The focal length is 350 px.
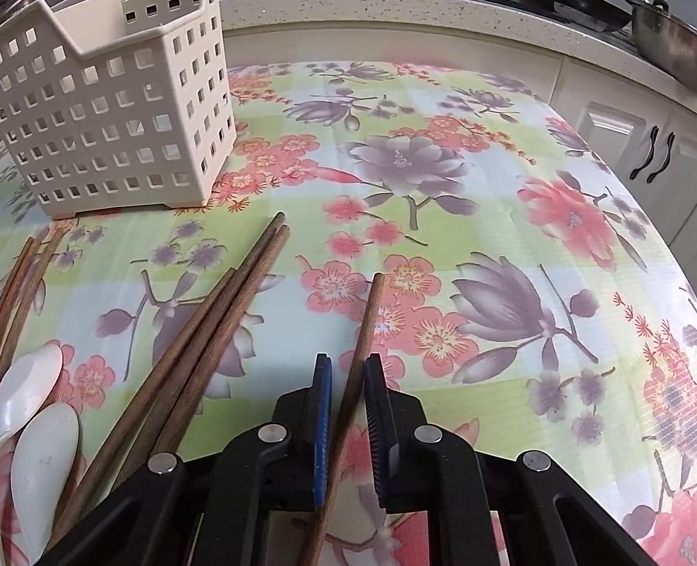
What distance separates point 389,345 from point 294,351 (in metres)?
0.039

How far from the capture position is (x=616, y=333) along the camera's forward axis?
14.5 centimetres

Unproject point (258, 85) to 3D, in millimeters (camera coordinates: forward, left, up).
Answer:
(316, 93, 205)

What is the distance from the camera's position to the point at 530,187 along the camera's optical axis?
215 mm

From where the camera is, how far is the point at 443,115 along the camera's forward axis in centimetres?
27.5

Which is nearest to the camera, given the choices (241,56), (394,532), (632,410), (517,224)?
(394,532)

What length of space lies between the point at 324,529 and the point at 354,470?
24mm

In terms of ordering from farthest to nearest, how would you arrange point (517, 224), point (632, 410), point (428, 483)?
point (517, 224) > point (632, 410) > point (428, 483)

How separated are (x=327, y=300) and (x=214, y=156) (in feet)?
0.380

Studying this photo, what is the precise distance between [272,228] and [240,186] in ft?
0.162

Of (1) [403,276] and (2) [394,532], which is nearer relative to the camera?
(2) [394,532]

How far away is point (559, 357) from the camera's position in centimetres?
13.8

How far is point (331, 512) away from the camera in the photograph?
0.101 metres

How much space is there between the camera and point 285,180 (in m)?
0.208

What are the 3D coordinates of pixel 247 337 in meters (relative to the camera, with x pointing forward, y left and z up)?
(0.143, 0.043, -0.023)

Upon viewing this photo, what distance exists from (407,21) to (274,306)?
0.356 meters

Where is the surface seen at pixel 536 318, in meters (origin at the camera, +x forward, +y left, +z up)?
(0.150, -0.089, -0.017)

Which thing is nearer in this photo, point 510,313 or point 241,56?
point 510,313

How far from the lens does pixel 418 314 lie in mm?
152

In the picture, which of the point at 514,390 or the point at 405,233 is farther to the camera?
the point at 405,233

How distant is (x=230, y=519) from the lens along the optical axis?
51mm

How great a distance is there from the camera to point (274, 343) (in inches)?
5.57

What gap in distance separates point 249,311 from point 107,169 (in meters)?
0.125
